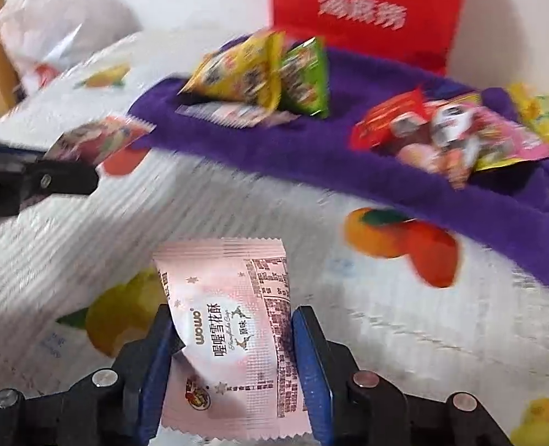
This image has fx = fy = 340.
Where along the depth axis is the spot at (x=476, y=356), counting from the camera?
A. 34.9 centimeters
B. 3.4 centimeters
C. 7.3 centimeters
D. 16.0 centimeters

D

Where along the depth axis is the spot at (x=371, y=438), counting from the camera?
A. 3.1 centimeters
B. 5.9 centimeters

B

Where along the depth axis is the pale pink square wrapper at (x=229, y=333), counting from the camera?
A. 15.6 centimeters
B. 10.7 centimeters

B

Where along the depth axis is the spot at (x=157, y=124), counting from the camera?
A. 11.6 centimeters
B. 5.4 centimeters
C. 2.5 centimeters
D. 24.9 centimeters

D

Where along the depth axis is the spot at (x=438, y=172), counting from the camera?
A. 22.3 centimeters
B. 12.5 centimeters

A

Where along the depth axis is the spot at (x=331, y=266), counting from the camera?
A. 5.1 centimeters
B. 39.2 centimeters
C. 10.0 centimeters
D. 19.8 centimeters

D

